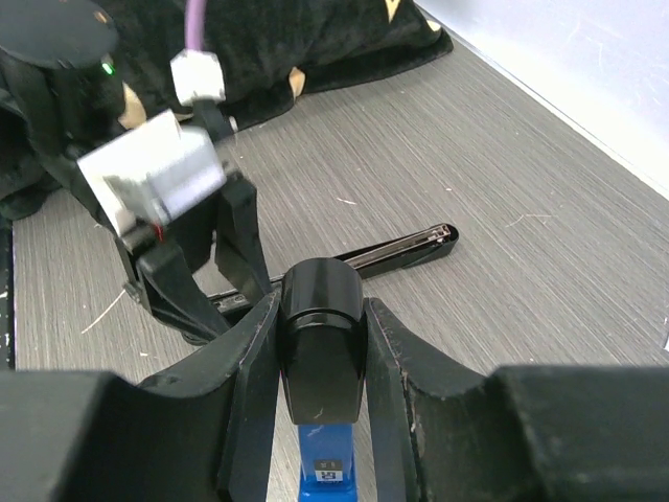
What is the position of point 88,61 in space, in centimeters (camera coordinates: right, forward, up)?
(-11.5, 19.4, 9.3)

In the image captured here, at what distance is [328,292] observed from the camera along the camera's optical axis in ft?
0.406

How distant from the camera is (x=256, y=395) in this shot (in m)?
0.094

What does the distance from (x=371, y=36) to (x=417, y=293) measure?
375mm

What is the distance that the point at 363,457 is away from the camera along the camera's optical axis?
329 mm

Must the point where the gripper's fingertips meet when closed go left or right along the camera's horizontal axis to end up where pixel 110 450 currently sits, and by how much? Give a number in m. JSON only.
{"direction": "left", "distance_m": 0.019}

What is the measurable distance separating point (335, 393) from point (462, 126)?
51.3cm

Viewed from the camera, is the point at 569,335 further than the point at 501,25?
No

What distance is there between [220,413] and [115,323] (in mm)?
399

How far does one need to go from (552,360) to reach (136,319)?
39.8cm

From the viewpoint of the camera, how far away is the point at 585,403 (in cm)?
3.2

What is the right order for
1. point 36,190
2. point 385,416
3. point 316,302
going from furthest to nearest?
point 36,190 > point 316,302 > point 385,416

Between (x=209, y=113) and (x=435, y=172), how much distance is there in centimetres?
37.1

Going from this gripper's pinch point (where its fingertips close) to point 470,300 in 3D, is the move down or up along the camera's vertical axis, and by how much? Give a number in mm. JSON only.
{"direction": "down", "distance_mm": 27}

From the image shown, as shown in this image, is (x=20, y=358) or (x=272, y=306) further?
(x=20, y=358)

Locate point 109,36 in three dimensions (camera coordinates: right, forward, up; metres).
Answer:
(-0.110, 0.203, 0.110)

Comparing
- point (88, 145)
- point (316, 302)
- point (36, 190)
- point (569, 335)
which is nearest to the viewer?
point (316, 302)

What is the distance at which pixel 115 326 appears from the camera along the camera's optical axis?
1.333 ft

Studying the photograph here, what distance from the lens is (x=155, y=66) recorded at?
1.537 ft

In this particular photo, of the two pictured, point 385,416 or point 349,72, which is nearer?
point 385,416

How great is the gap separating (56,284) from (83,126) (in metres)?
0.287

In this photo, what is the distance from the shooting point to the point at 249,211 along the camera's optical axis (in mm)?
256

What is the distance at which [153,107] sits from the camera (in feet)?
1.636

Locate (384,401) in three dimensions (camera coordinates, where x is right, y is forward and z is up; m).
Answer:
(0.013, 0.094, -0.033)

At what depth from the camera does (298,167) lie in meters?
0.525

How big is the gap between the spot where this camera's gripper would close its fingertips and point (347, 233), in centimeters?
31.4

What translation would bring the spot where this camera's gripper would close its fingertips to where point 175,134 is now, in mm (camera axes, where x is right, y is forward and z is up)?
(-66, 33, 72)
